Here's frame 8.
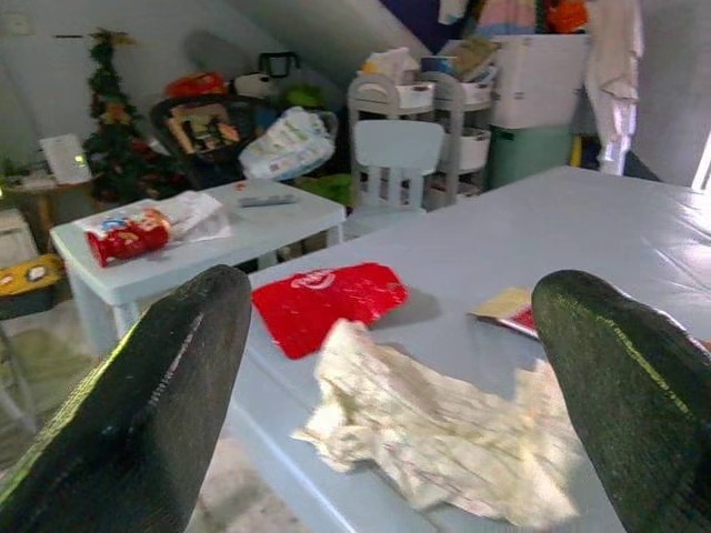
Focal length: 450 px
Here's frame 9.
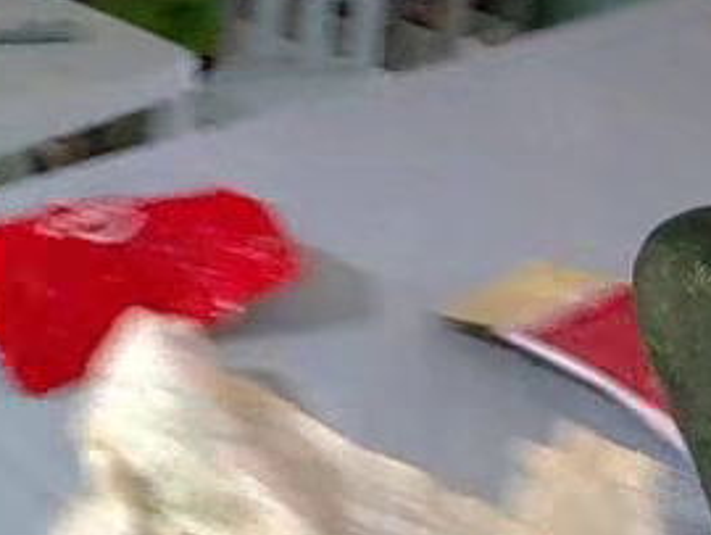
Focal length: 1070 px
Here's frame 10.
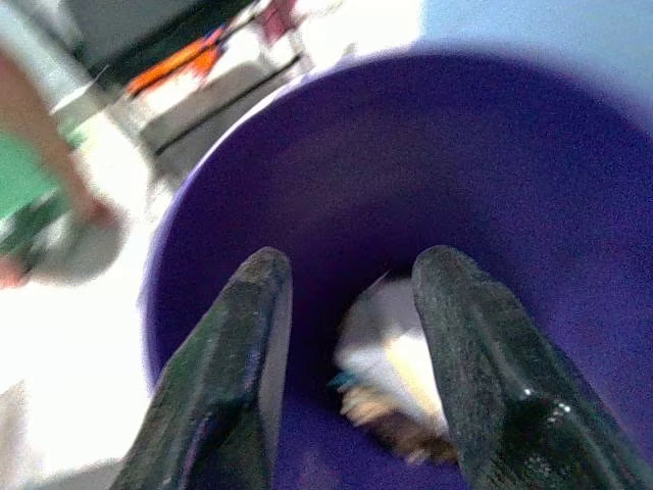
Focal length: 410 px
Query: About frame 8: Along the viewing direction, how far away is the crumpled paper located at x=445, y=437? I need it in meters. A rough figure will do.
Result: Around 0.23 m.
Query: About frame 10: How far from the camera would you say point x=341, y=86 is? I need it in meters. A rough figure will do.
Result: Depth: 0.26 m.
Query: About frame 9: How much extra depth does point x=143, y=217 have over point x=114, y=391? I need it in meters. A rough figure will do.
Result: Estimated 0.08 m.
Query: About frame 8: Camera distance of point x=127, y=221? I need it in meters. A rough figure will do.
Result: Close to 1.10 m.
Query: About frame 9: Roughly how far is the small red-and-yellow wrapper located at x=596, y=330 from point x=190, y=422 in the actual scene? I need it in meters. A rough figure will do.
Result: It's about 0.16 m.
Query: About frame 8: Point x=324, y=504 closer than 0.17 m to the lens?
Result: No.
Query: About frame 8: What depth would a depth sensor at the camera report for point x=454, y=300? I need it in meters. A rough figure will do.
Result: 0.40 m or so.
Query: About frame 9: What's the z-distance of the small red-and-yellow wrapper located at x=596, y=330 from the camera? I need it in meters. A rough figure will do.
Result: The depth is 0.38 m.
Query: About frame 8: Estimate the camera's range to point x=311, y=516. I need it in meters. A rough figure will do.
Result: Somewhere near 0.23 m.
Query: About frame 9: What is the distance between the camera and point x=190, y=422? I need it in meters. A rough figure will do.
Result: 0.28 m or so.
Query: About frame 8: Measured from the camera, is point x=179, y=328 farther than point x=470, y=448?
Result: No.
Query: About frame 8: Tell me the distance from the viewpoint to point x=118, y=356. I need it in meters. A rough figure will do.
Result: Maybe 0.07 m.
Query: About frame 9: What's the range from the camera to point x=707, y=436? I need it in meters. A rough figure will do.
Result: Maybe 0.10 m.
